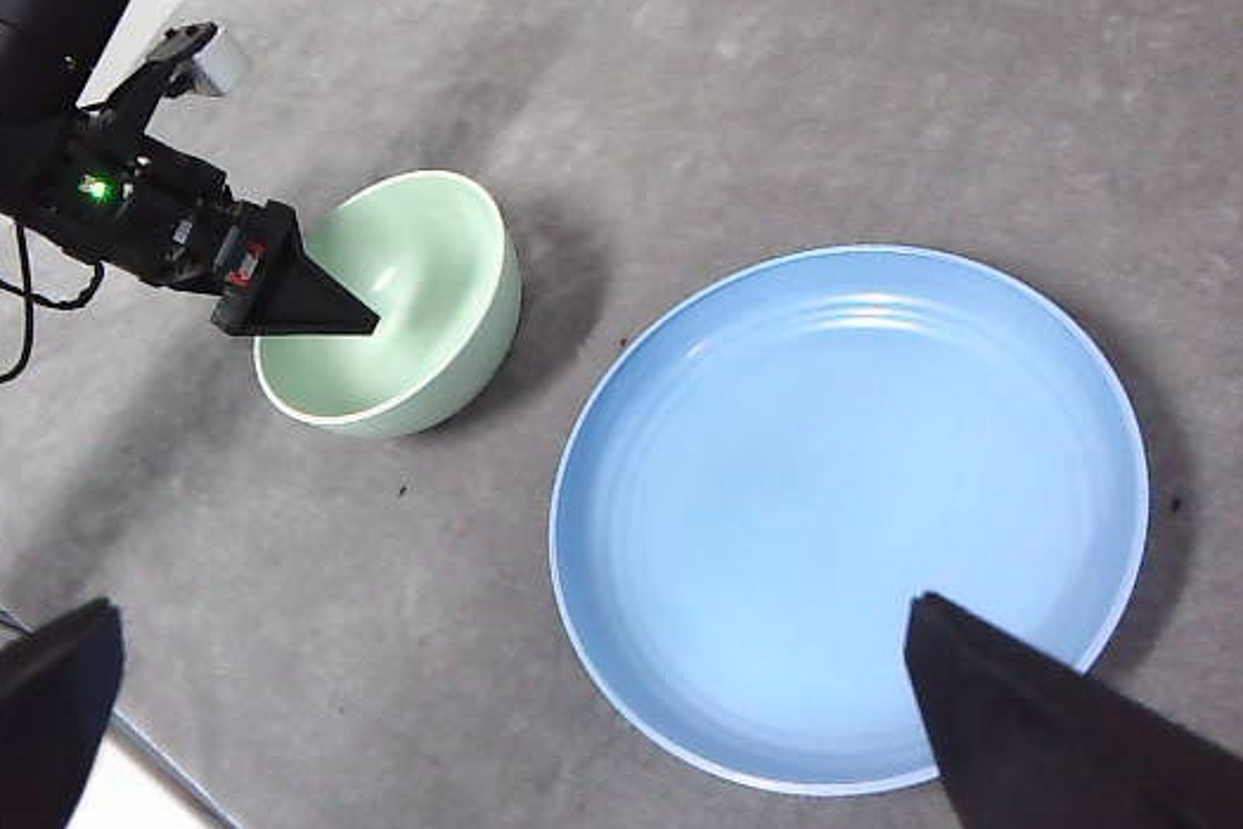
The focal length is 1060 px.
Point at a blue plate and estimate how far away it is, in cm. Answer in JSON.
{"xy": [855, 429], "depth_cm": 38.7}
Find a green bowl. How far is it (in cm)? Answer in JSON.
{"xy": [417, 245], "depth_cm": 53.6}
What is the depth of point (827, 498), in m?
0.380
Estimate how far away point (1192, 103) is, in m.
0.392
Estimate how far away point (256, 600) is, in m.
0.494
